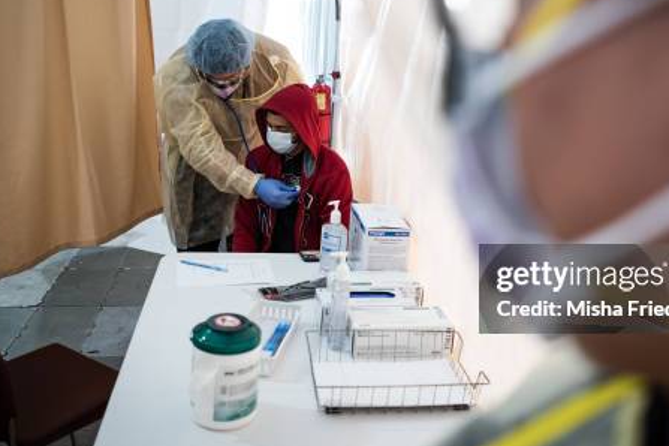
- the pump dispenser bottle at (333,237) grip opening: 0.06 m
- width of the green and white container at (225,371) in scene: 0.11 m
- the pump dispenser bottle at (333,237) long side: 0.17 m
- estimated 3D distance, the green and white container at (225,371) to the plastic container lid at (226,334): 0.06 m
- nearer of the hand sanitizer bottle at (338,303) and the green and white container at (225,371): the green and white container
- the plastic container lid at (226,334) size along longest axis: 0.11 m
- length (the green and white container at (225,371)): 0.19 m
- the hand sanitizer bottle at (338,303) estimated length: 0.19 m
